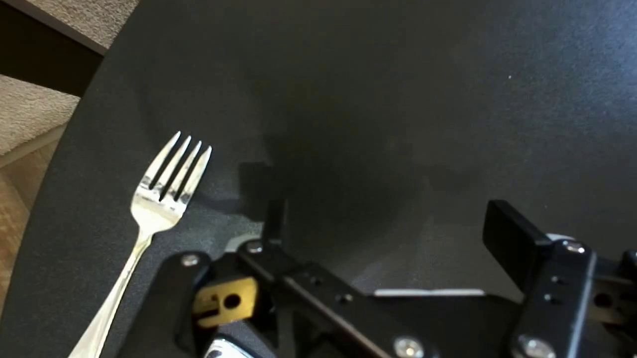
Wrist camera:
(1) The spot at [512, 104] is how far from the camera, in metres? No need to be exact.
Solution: ~0.23 m
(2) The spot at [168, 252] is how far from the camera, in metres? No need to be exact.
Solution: ~0.21 m
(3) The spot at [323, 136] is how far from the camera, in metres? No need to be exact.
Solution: ~0.22 m
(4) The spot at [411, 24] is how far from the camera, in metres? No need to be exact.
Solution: ~0.22 m
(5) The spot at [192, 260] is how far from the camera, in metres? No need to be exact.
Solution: ~0.11 m
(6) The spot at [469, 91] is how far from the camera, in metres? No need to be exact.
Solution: ~0.22 m
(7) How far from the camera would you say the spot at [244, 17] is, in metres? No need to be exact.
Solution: ~0.21 m
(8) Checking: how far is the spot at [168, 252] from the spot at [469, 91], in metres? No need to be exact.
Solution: ~0.20 m
